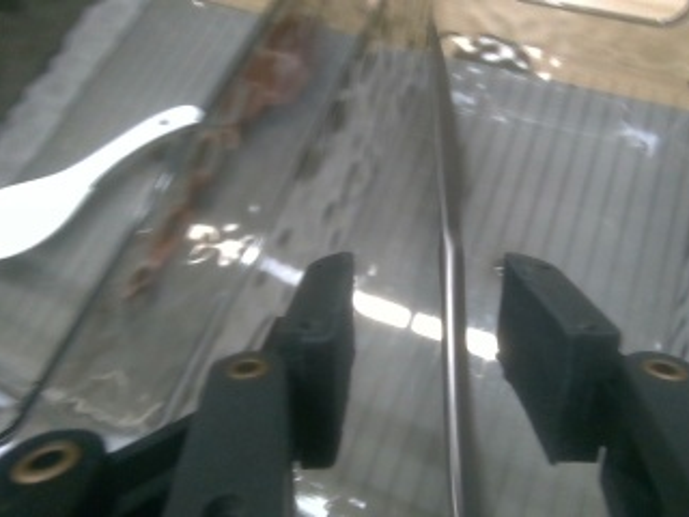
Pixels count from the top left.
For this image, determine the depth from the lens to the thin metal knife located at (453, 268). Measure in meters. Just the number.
0.21
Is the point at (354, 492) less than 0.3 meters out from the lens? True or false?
true
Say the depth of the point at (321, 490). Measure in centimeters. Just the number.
19
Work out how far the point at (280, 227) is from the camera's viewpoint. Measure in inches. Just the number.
9
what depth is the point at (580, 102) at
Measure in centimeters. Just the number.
23
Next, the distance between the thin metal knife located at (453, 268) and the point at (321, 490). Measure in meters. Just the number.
0.11
